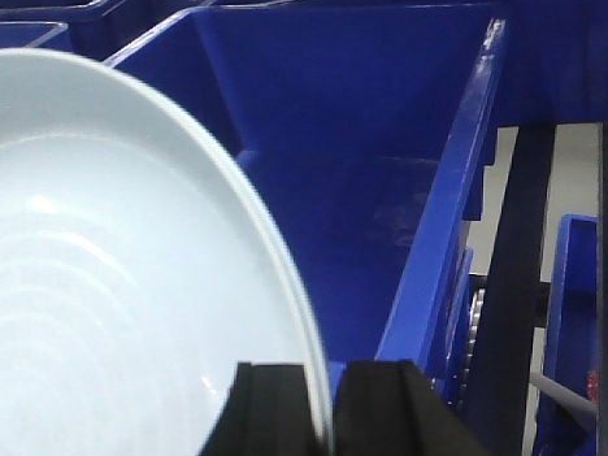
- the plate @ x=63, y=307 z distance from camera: 18 centimetres
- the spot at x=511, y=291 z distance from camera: 51 centimetres
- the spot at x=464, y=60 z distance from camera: 65 centimetres
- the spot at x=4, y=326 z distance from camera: 19 centimetres
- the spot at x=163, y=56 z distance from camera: 68 centimetres
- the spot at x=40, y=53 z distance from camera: 16 centimetres
